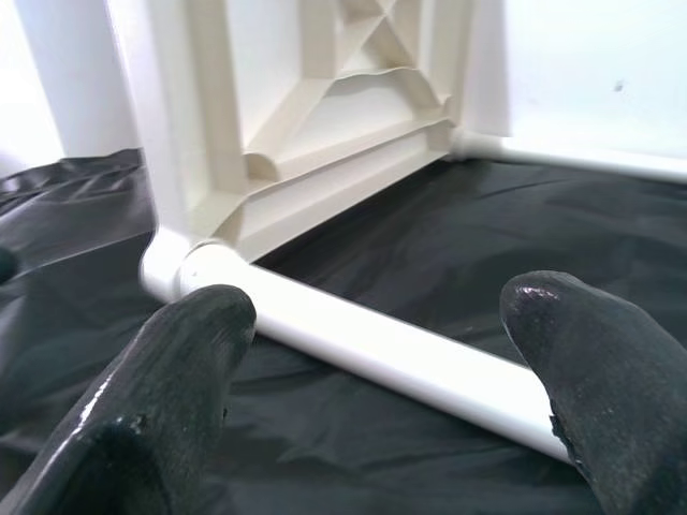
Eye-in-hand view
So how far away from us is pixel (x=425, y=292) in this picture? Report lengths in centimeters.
32.6 centimeters.

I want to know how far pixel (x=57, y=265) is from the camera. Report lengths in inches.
14.1 inches.

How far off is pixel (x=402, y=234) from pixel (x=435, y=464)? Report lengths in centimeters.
26.0 centimeters.

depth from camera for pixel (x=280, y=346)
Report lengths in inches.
10.7 inches.

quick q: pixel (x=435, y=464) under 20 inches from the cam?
Yes.

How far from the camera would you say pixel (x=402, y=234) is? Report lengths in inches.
16.8 inches.

